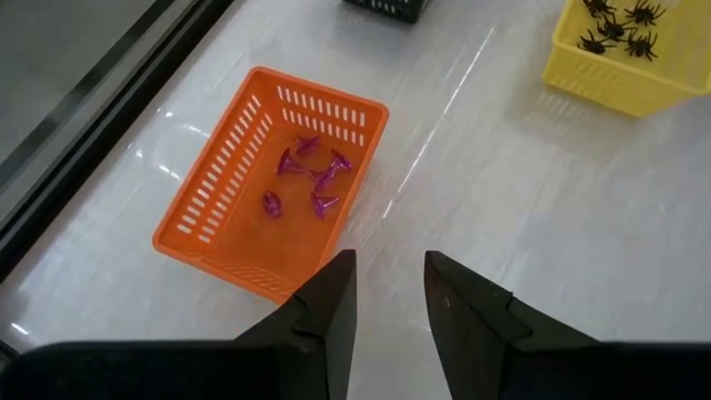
Which way in the image should the gripper move, vertically, to close in on the black plastic spider at [640, 45]? Reply with up or down. Up.
Imagine someone sliding the yellow basket at [633, 85] over to the orange basket at [264, 253]. Right or left, in the image? Left.
In terms of the image's left and right, which way does the black plastic spider at [640, 45] go to reach the orange basket at [264, 253]? Left.
The direction from the yellow basket at [633, 85] to the orange basket at [264, 253] in the image: down or up? Down.
Would the gripper's fingertips pass the orange basket at [264, 253] on a forward move of 30 cm? Yes or no? Yes.
